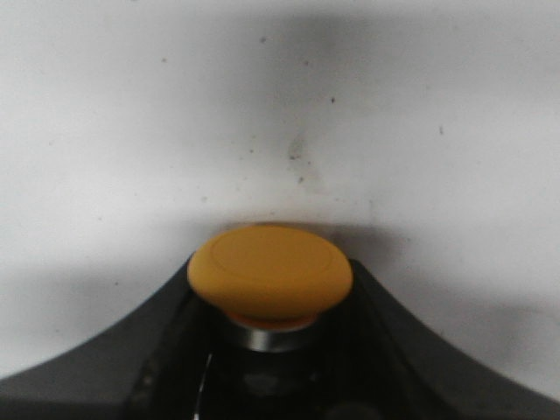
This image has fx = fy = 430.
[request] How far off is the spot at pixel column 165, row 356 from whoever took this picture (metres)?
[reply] 0.071 metres
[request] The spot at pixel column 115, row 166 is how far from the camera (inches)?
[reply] 4.4 inches
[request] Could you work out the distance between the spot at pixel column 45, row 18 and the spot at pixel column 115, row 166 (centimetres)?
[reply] 3.9 centimetres
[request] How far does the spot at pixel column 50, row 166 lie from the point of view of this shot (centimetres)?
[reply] 11.2 centimetres
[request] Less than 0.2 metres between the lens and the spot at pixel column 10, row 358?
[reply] Yep
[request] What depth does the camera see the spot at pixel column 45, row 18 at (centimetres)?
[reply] 10.4 centimetres
